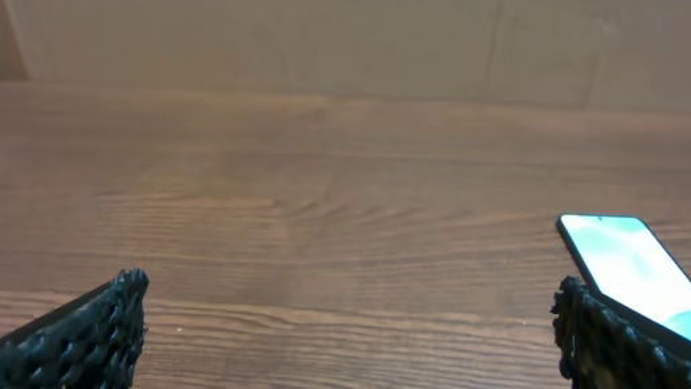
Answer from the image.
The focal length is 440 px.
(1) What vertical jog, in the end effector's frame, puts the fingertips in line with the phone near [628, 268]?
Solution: Move 15.8 centimeters down.
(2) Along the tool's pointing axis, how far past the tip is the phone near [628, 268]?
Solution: The phone near [628, 268] is 18.9 centimeters ahead.
